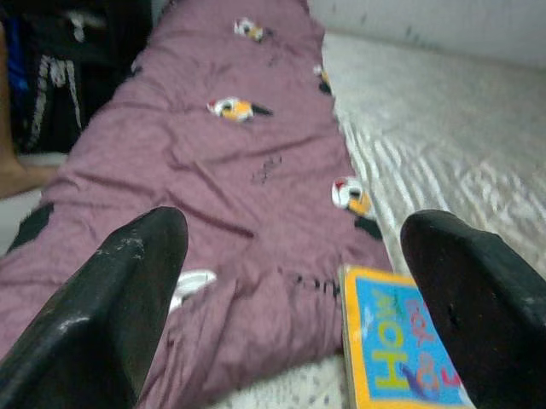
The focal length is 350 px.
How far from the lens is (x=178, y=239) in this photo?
9.8cm

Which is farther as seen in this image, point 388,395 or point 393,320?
point 393,320

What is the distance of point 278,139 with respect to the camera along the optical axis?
2.179 feet

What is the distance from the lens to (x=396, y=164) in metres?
0.72

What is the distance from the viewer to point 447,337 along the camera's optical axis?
0.08 metres

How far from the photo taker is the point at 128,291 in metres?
0.06

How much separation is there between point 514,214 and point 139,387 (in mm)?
757

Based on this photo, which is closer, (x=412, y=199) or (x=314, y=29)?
(x=412, y=199)

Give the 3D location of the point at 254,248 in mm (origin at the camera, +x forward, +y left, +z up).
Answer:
(430, 27, -55)

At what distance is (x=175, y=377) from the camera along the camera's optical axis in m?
0.28

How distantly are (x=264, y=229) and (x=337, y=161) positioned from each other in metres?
0.25

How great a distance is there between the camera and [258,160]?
0.61m

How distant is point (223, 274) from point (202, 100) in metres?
0.49

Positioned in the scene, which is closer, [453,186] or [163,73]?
[453,186]

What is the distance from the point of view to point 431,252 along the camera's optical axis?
0.283 ft

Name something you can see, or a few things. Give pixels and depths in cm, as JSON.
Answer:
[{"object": "book", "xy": [392, 359], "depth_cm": 37.6}]

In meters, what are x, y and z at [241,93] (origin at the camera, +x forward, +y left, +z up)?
(0.791, 0.081, 0.253)

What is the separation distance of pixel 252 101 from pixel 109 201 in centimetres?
40.3
